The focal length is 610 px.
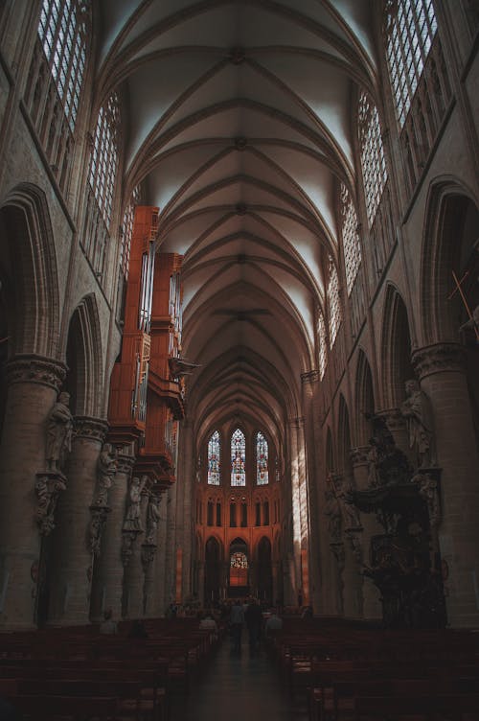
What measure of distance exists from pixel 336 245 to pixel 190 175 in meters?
7.24

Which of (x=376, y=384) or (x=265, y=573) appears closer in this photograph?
(x=376, y=384)

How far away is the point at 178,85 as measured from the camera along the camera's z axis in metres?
22.6

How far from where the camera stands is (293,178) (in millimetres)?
27250

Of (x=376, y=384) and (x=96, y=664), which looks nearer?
(x=96, y=664)

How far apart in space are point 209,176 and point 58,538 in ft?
57.9

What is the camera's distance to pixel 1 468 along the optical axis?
527 inches

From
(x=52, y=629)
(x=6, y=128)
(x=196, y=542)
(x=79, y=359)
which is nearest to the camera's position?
(x=6, y=128)

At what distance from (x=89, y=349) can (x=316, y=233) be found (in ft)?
44.6

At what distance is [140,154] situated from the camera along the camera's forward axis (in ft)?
75.0

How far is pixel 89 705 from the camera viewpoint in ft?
12.2

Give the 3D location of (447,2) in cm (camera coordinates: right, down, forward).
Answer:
(418, -718, 1225)

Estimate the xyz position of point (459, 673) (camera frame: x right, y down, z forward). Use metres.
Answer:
(1.82, 2.58, 5.04)

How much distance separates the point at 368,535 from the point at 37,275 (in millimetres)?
13509

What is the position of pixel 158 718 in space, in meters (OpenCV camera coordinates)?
(-0.79, 3.50, 5.97)

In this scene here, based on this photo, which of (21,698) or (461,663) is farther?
(461,663)

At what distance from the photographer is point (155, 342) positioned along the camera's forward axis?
25.5m

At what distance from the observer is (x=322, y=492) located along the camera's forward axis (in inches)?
1271

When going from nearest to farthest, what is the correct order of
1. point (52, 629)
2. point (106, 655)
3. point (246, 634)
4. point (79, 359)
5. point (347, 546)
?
point (106, 655) < point (52, 629) < point (79, 359) < point (347, 546) < point (246, 634)

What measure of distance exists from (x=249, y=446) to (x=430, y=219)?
176 feet

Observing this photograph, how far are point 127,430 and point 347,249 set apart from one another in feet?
41.0

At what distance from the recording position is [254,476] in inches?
2571

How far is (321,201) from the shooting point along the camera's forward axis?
90.5ft
